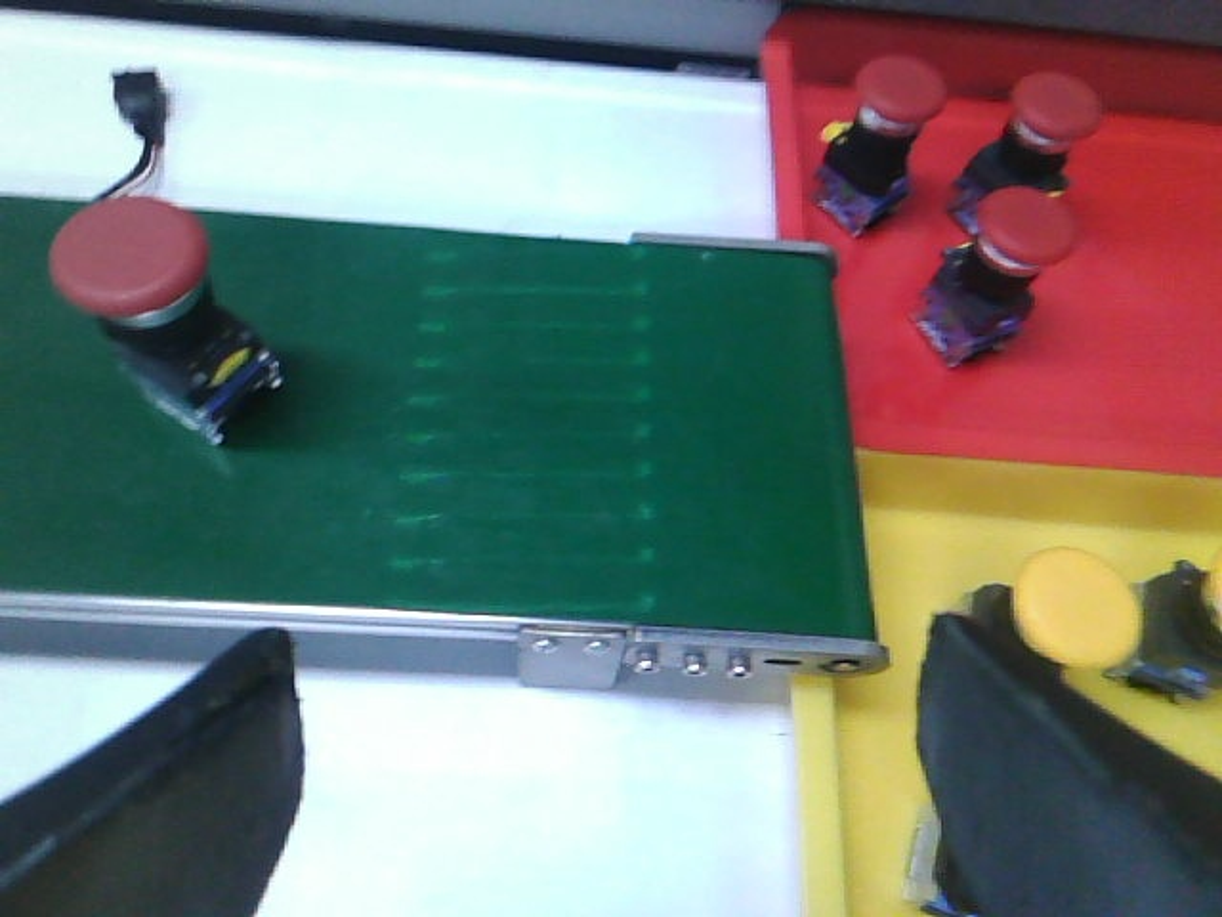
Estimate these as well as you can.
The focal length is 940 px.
[request] The yellow button at 1075,606: how wide?
A) 37 millimetres
B) 56 millimetres
C) 86 millimetres
D) 24 millimetres
[reply] A
[request] I need the actual distance from the red tray at 1110,381 to the yellow tray at 951,524, not the on-screen one.
A) 235 millimetres
B) 110 millimetres
C) 503 millimetres
D) 51 millimetres
[reply] B
[request] Depth estimate for the red tray at 1110,381, please.
A) 419 millimetres
B) 1551 millimetres
C) 2986 millimetres
D) 806 millimetres
[reply] A
